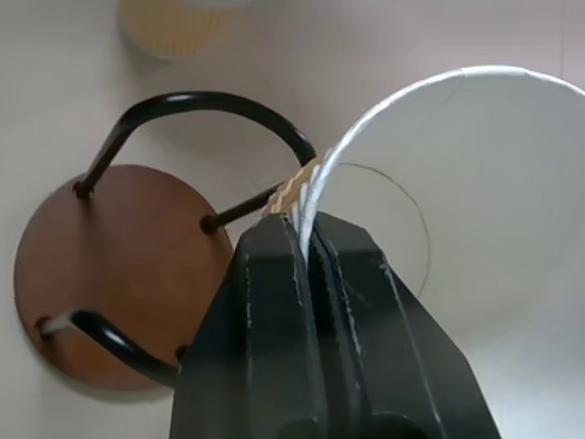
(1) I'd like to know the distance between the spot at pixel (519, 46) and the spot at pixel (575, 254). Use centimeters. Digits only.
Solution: 37.4
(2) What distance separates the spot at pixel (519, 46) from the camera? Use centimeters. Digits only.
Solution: 45.2
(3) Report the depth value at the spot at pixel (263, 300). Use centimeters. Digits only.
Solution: 7.1
